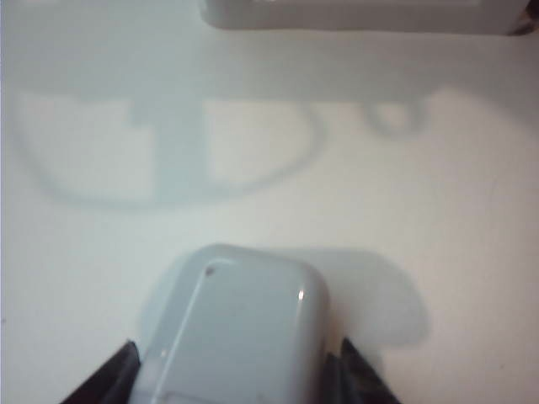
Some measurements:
**How far is the earphone case at 240,325 from me, looking through this camera? Answer in a sentence.**
The picture puts the earphone case at 240,325 at a depth of 92 millimetres.

**Gripper needs to face the earphone case at 240,325. What's the shift across and up/down? Answer in a sentence.**
In the plane normal to the approach direction, the tool must move to align with the earphone case at 240,325 by 1 millimetre to the right and 9 millimetres up.

